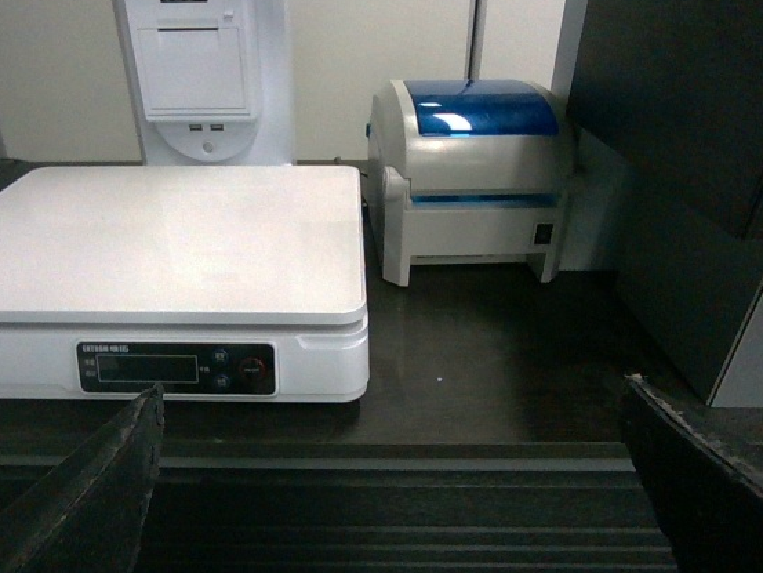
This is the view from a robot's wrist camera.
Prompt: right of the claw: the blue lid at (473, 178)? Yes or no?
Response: yes

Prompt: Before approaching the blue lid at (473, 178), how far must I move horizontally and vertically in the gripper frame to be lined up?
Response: 11.0 centimeters to the right, then 9.9 centimeters down

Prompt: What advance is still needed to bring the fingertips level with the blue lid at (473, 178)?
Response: 39.4 centimeters

